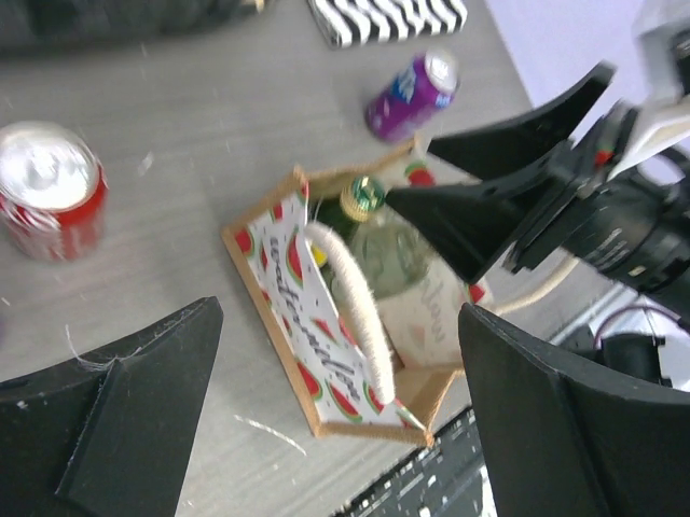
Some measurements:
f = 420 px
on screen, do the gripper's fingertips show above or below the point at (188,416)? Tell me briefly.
The gripper's fingertips appear above the point at (188,416) in the picture.
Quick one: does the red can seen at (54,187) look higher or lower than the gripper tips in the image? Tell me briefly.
In the image, the red can seen at (54,187) appears higher than the gripper tips.
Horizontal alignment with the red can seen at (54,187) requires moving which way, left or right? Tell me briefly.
Left!
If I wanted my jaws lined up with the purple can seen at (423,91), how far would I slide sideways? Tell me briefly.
8.7cm to the right.
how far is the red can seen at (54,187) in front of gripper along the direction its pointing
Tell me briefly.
10.9cm from the fingertips.
